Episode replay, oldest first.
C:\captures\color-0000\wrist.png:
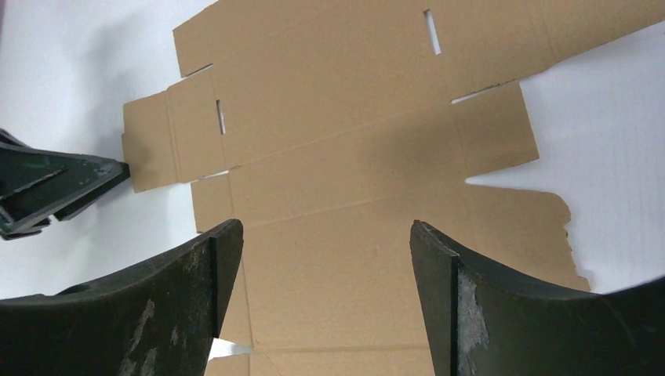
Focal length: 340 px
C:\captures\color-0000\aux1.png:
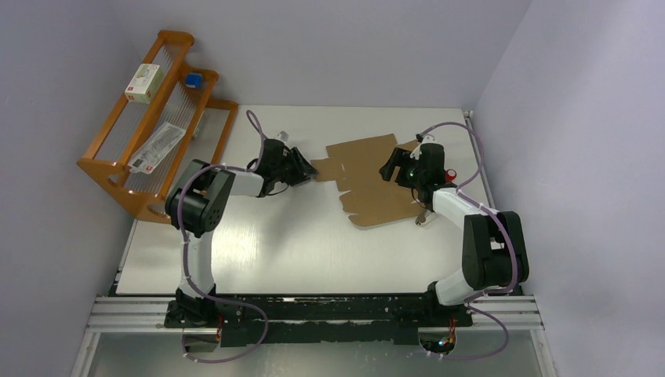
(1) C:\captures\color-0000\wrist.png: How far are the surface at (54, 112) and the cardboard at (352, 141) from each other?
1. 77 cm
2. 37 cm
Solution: 2
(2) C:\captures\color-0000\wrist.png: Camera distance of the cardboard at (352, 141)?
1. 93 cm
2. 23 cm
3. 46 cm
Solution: 2
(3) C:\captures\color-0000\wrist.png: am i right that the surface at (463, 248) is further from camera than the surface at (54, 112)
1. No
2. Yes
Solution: 1
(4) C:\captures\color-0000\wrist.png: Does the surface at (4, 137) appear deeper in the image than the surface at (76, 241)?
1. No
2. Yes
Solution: 1
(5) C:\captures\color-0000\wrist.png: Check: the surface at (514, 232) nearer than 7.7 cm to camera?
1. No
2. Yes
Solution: 1
